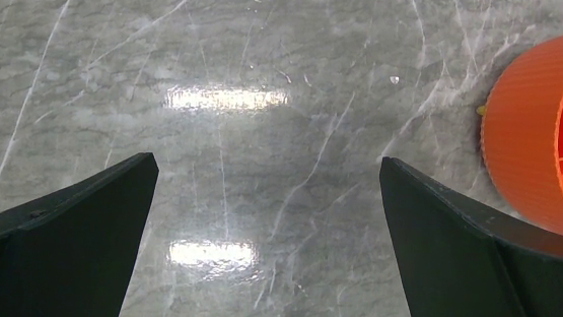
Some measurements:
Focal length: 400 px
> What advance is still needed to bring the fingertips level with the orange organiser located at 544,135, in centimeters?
5.5 centimeters.
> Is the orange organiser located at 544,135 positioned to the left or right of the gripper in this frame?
Right.
